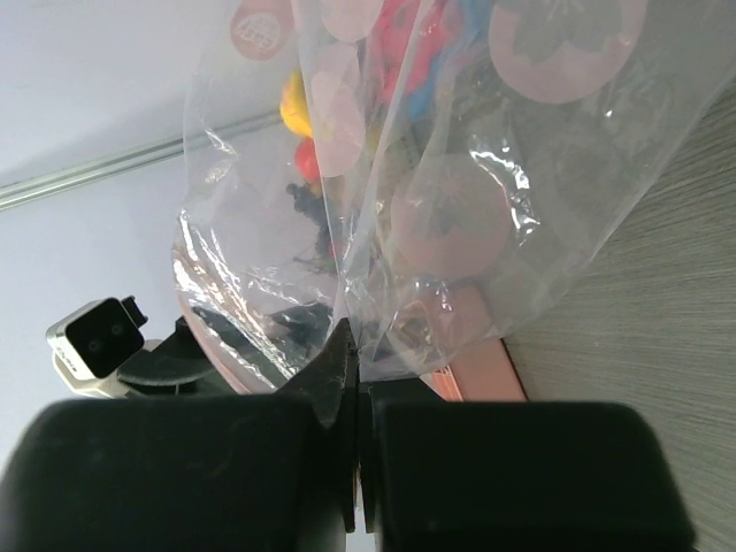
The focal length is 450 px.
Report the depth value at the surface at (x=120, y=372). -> That's 10.7 inches.
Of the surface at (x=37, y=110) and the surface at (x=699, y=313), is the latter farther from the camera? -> No
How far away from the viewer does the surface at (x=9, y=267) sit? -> Depth: 31.9 inches.
